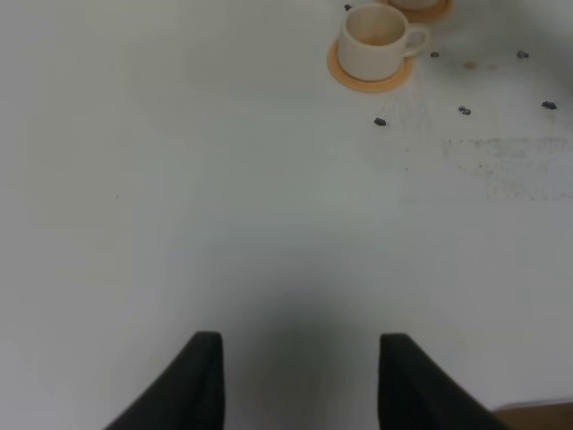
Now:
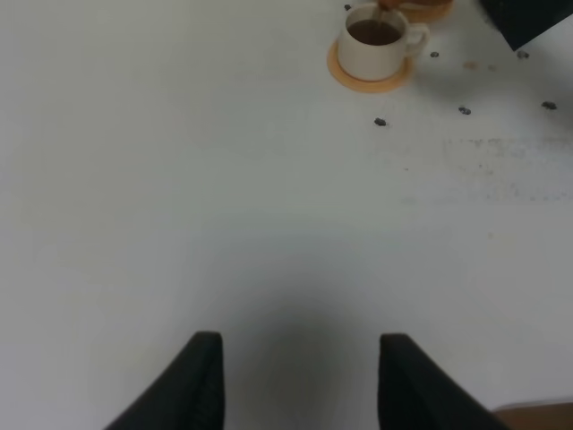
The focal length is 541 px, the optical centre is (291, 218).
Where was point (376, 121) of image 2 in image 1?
[376, 121]
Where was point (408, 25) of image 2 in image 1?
[408, 25]
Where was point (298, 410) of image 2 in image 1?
[298, 411]
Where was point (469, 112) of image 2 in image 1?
[469, 112]
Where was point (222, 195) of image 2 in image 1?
[222, 195]
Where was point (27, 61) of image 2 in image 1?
[27, 61]
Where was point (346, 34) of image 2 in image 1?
[346, 34]
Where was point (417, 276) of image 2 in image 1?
[417, 276]
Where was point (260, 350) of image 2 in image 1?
[260, 350]
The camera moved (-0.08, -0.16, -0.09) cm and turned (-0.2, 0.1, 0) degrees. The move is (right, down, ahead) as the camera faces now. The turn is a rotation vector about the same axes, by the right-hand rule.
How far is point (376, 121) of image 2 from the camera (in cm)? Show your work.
Same point in image 1: (376, 121)
Lens distortion: small
With the camera's turn undone = (376, 121) rotated by (0.2, -0.1, 0) degrees = (375, 119)
Parallax in y = 119 - 121 = -2 px, too small to triangulate
Estimated depth ≈ 45.1 cm
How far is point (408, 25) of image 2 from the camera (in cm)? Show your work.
Same point in image 1: (408, 25)
Lens distortion: small
With the camera's turn undone = (408, 25) rotated by (0.2, -0.1, 0) degrees = (407, 23)
Parallax in y = 23 - 25 = -2 px, too small to triangulate
Estimated depth ≈ 45.4 cm
